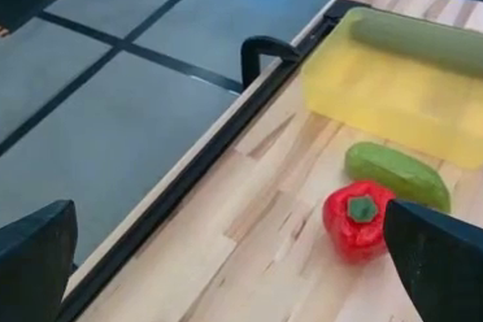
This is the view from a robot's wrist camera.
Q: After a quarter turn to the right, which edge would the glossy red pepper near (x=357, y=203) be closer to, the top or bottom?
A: bottom
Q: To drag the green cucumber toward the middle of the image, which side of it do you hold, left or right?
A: left
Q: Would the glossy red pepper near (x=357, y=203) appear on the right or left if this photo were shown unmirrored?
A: right
